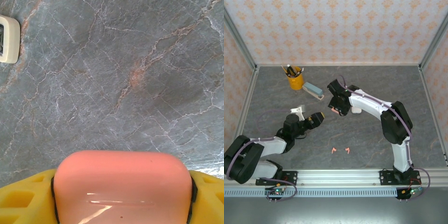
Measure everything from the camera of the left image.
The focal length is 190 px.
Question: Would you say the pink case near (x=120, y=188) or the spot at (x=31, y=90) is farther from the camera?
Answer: the spot at (x=31, y=90)

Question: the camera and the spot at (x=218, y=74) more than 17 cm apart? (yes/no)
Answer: no

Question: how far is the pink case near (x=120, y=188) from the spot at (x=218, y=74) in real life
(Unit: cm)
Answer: 10.3 cm

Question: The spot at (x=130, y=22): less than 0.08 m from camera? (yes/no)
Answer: no

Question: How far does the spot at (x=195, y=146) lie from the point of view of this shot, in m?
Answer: 0.140 m

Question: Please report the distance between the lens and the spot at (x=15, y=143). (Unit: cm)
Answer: 21.4 cm

